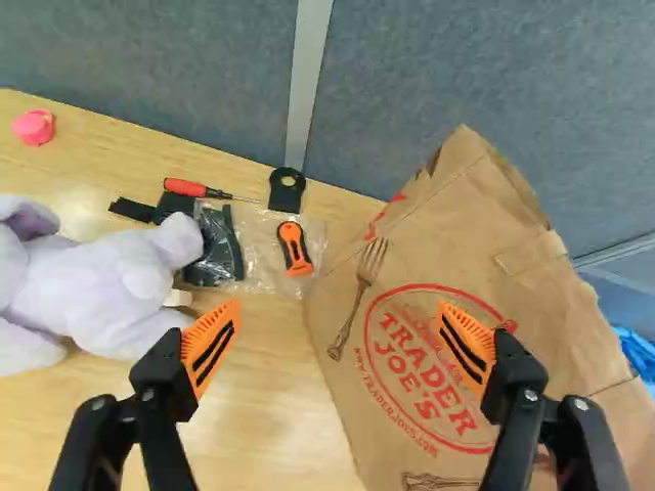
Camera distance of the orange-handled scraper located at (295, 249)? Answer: 45.9 cm
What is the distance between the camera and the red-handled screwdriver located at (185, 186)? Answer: 43.3 cm
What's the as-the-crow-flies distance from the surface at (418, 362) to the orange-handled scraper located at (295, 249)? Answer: 28.1 cm
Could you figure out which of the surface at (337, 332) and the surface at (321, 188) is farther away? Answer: the surface at (321, 188)
